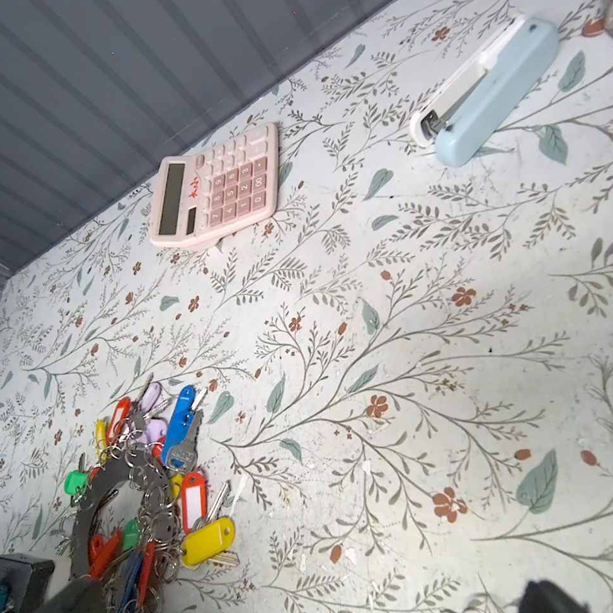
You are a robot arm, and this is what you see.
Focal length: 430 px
1. In image pixels, stepping by dx = x of the calculator minus x of the stapler moves you which way, left or right?
left
2. Starting above the stapler, does the gripper need to move left in the image to reach the calculator?
yes
